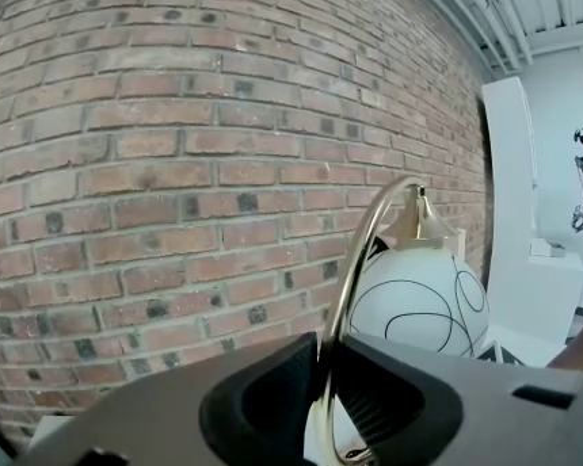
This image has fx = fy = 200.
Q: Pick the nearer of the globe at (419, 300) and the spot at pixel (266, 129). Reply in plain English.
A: The globe at (419, 300) is closer.
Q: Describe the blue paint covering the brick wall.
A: The brick wall isn't blue; its bricks are reddish-brown.
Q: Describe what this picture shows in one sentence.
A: A gripper's dark fingers are in front of a lamp with a curved gold-coloured arm and a round white globe, beside a brick wall.
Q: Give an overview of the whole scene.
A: A wide-angle view shows a large brick wall filling much of the background, with a tall white panel and a pale wall on the right. A lamp with a shiny curved metal arm and a round white shade stands in the middle distance. Dark gripper fingers and grey surfaces fill the bottom of the view.
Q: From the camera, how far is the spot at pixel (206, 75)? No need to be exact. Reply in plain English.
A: Around 334 mm.
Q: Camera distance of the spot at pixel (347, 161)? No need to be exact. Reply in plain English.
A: It's about 484 mm away.
